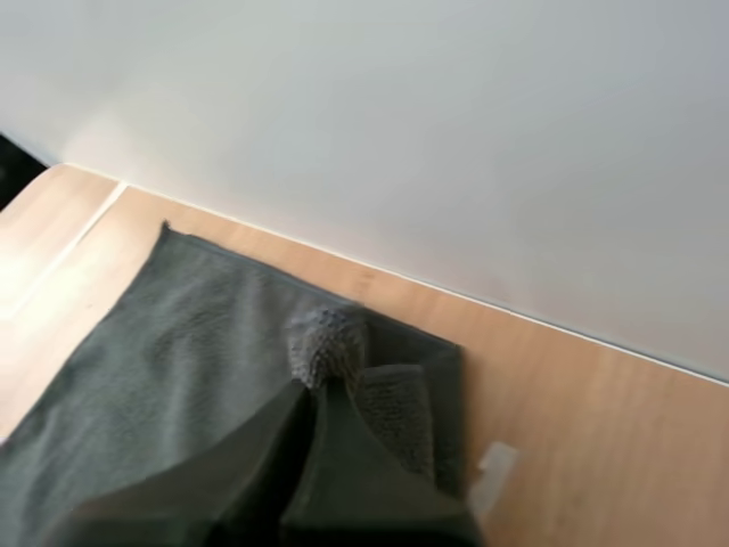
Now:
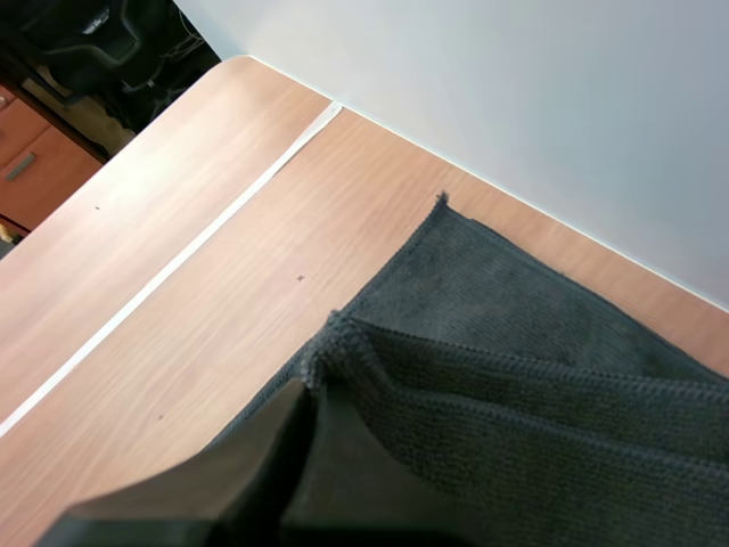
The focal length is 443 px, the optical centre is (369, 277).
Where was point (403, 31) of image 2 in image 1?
[102, 122]
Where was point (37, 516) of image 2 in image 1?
out of view
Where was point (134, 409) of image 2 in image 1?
out of view
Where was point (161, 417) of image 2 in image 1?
out of view
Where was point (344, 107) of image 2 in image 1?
[128, 185]
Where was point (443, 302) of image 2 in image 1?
[172, 290]
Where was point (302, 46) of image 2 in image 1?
[80, 145]
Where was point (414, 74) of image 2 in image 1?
[128, 148]
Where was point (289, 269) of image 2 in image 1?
[82, 304]
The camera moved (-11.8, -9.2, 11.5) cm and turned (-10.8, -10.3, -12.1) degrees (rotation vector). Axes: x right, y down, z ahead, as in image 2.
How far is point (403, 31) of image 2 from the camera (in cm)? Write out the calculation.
Same point in image 1: (102, 122)
Lens distortion: small
With the camera's turn undone = (102, 122) rotated by (10.8, 10.3, 12.1) degrees = (227, -8)
Parallax in x = 227 - 403 = -176 px
Pixels from centre = 227 - 369 = -142 px
Depth = (focal length × move right - pixels from centre × move ahead) / parallax = (443 × (-11.8) - (-142) × 11.5) / (-176) = (-5227.4 - (-1633)) / (-176) = -3594.4 / (-176) = 20.4 cm
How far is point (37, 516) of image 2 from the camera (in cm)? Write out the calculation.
Same point in image 1: out of view, so can't triangulate
Depth ≈ 29.7 cm
